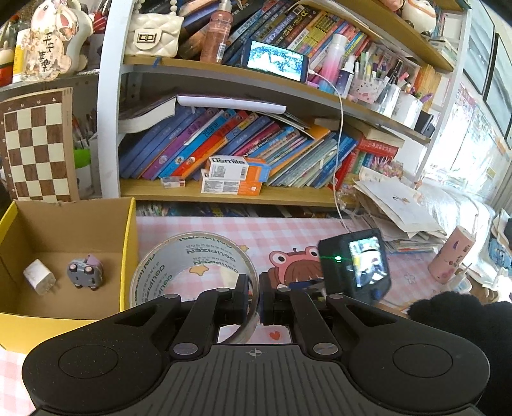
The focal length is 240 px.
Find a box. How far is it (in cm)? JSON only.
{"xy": [249, 188], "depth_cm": 57.1}
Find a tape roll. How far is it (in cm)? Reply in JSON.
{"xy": [187, 250], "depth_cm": 15.7}
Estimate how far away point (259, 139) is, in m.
0.558
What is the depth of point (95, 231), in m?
0.337
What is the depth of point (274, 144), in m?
0.578
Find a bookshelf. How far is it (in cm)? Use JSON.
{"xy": [143, 189], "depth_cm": 49.4}
